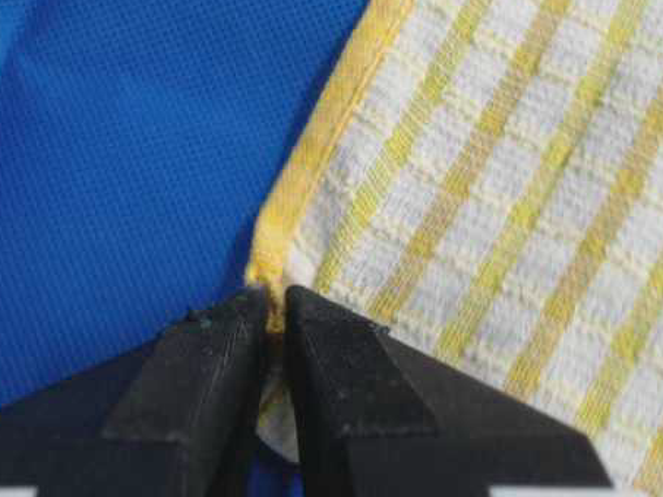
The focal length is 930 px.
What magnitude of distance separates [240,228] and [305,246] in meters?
0.01

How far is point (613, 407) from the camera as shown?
15.2 cm

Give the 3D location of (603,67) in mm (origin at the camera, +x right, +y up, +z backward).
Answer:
(48, 32, -169)

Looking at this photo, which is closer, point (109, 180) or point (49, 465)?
point (49, 465)

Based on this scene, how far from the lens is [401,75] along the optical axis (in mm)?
165

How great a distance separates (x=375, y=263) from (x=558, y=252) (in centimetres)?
3.1

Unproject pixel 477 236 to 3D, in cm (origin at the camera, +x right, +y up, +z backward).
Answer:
(2.4, 0.2, -15.8)

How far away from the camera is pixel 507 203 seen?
6.30 inches

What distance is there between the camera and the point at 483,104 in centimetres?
16.6

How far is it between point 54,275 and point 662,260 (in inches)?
3.99

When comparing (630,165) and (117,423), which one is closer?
(117,423)

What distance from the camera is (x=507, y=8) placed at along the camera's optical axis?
172 millimetres

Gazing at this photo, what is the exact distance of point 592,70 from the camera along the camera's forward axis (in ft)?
0.55

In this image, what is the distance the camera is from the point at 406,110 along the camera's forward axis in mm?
164

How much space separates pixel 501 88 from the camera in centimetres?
16.7

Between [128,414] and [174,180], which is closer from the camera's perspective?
[128,414]

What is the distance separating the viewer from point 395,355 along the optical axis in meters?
0.12

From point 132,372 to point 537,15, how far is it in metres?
0.10

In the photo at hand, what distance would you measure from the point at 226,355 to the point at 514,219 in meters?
0.06

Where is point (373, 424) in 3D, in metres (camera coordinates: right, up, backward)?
(0.004, -0.017, -0.090)

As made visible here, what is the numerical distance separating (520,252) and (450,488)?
8.5cm
